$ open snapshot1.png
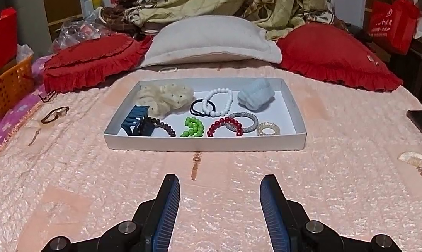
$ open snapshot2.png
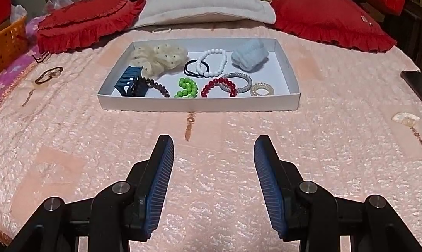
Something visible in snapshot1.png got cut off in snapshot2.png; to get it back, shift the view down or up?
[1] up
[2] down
1
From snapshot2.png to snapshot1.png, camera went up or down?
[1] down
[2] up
2
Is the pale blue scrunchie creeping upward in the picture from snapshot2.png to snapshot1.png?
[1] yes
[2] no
2
